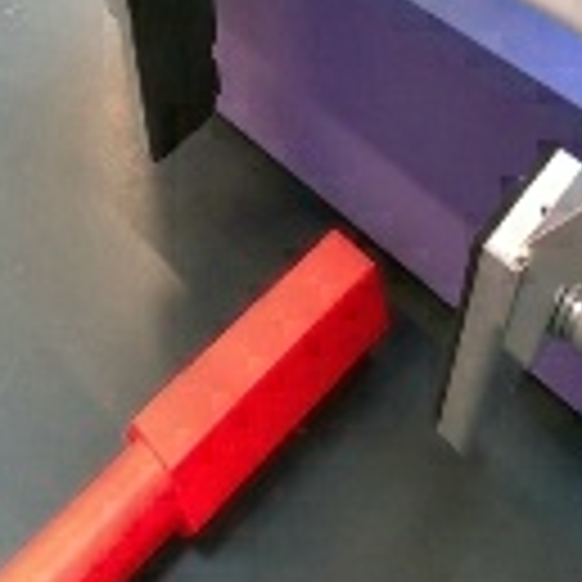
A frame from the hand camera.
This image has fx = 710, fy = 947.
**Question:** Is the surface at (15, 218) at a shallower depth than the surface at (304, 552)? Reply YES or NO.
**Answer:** NO

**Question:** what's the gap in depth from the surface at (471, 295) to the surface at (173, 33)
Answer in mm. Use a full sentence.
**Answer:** From the viewpoint, the surface at (173, 33) is farther than the surface at (471, 295) by approximately 50 mm.

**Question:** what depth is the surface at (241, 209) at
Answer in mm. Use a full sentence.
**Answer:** The surface at (241, 209) has a depth from the camera of 187 mm.

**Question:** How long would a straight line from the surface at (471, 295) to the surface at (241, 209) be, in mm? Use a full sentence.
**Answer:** As the crow flies, the surface at (471, 295) to the surface at (241, 209) is 84 mm.

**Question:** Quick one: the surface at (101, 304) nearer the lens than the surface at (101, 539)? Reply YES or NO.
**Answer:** NO

